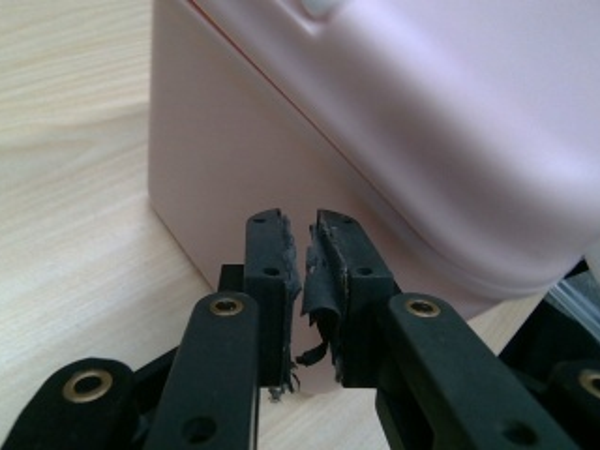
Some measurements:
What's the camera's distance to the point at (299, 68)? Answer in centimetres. Approximately 10 centimetres.
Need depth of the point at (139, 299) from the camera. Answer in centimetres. It's 19 centimetres away.
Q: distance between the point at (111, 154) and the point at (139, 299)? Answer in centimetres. 9 centimetres or so.
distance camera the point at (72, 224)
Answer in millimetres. Depth: 200 millimetres.
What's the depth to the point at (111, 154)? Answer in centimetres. Estimated at 23 centimetres.
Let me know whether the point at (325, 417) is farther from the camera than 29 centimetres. No.
